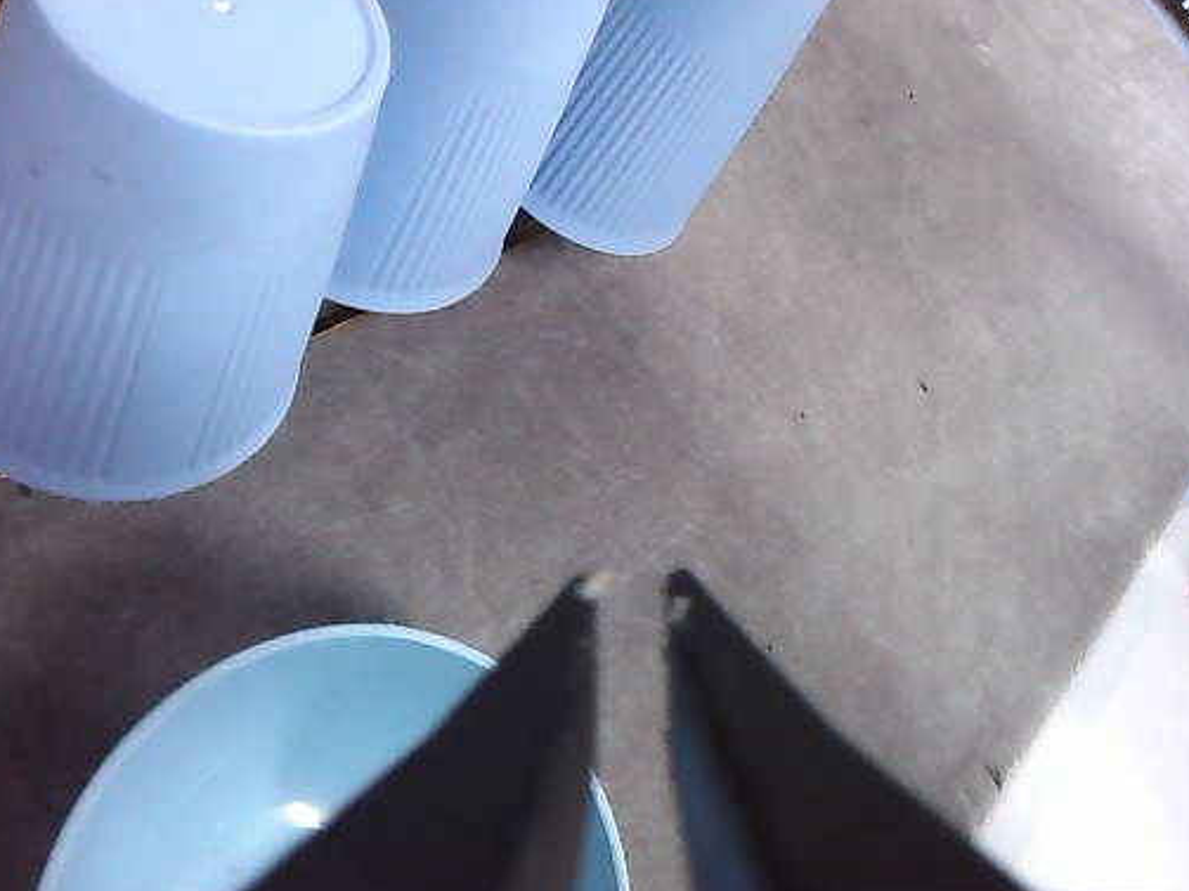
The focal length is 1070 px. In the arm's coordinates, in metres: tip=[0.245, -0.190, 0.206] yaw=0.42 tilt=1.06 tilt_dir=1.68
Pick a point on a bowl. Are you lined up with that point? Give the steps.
Bowl: pixel (310, 802)
Where the gripper would land, going straight down: (266, 883)
Gap right in the image: about 0.003 m
Gap up in the image: about 0.015 m
Image right, in the arm's axes = (cos(yaw), sin(yaw)) = (cos(0.42), sin(0.42)) = (0.913, 0.408)
Image up, in the arm's axes = (-sin(yaw), cos(yaw)) = (-0.408, 0.913)
Move = gap right * image right + gap up * image up = 0.003 * (0.913, 0.408) + 0.015 * (-0.408, 0.913) = (-0.003, 0.015) m
Goal = tip + move = (0.245, -0.190) + (-0.003, 0.015) = (0.242, -0.175) m
Distance to move = sqrt((-0.003)^2 + 0.015^2) = 0.015 m
Lined up (within 0.02 m)? 0.015 < 0.02, so yes
